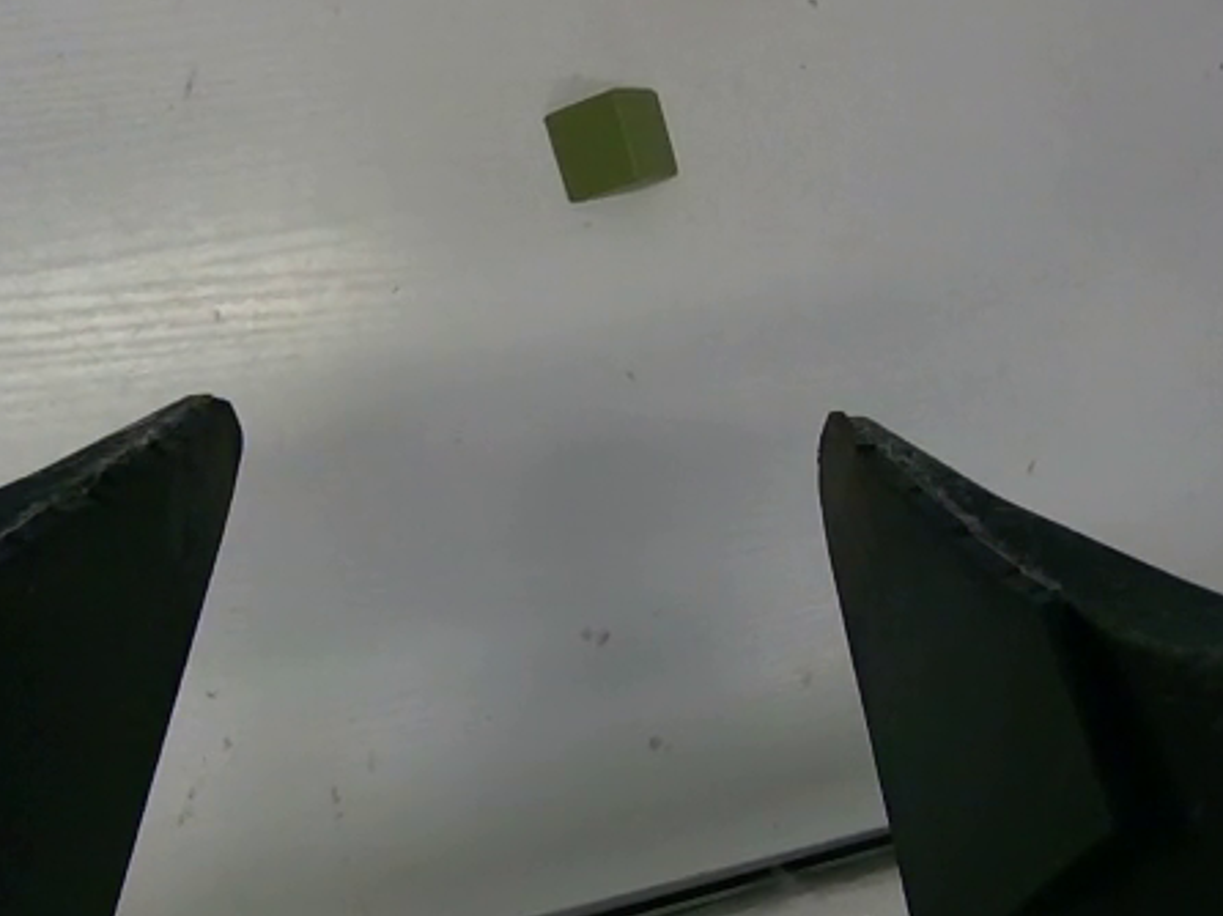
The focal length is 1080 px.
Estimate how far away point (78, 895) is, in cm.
10.6
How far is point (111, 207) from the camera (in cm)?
31.8
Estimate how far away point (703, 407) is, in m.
0.35
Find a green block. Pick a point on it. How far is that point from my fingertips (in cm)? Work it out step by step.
Where the fingertips would meet: at (520, 432), depth ≈ 14.9 cm
Green block: at (610, 138), depth ≈ 33.5 cm
Ahead = object depth - fingertip depth = 33.5 - 14.9 = 18.6 cm
Right of the fingertips ≈ 2.0 cm
Down from the fingertips ≈ -7.0 cm
Straight-line distance = sqrt(ahead^2 + right^2 + down^2) = sqrt(18.6^2 + 2.0^2 + (-7.0)^2) = 20.0 cm
